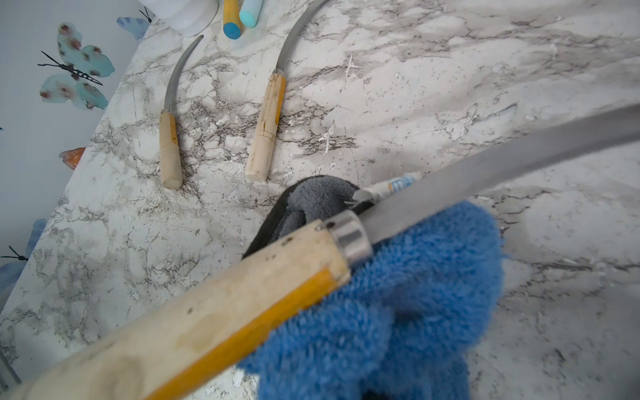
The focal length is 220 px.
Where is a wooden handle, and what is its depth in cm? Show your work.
Location: (261, 152)
Opposite edges: (255, 180), (278, 73)
Size in the image = √((278 − 255)² + (180 − 73)²) = 109 px
Actual size ≈ 13.0 cm
Distance = focal length × actual size ÷ size in the image = 220 × 13.0 ÷ 109 = 26.2 cm
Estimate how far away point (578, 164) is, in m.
0.160
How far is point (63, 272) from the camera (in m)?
0.345
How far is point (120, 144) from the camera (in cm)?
39.4
